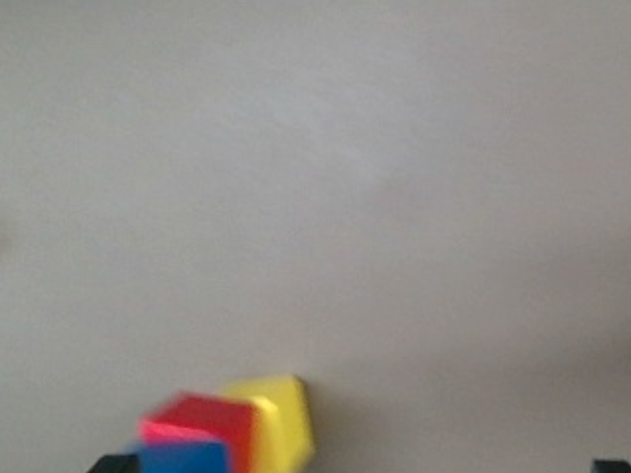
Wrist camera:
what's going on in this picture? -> a few colourful blocks sit close together near the bottom edge of a mostly empty grey surface, with dark gripper tips just peeking in at the bottom.
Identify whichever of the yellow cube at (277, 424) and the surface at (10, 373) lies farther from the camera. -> the surface at (10, 373)
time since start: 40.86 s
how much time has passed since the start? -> it's been 40.86 s since the start.
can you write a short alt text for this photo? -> a blurry view of red, yellow and blue blocks at the bottom of a plain grey surface.
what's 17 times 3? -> it's 51
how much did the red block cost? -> i can't tell the price of the red block from a photo.
